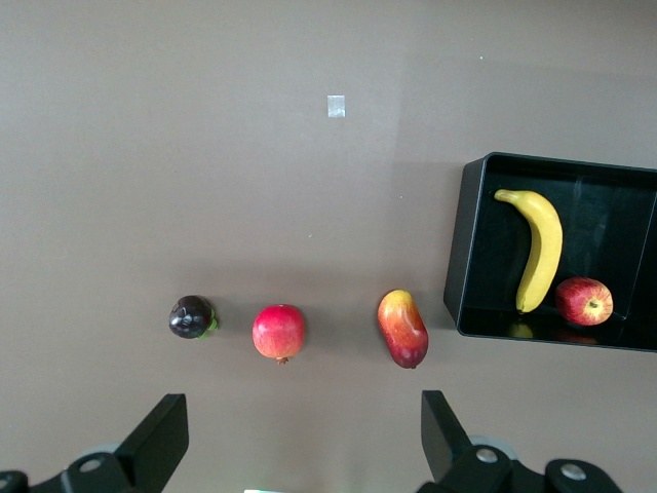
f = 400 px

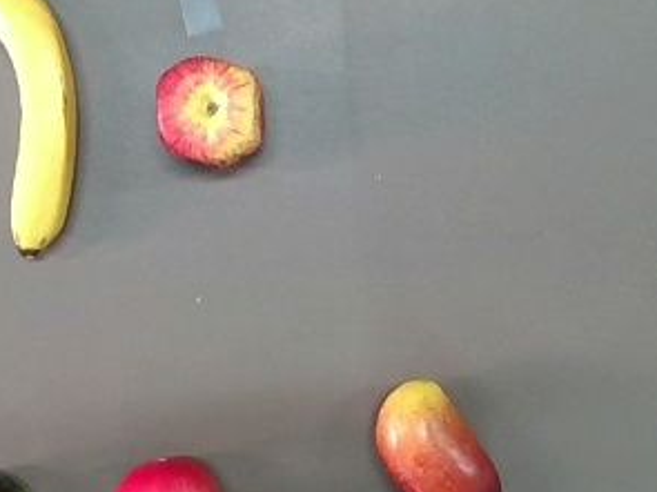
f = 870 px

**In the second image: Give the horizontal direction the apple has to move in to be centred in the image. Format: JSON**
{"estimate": "right"}

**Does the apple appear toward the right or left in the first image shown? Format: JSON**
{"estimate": "right"}

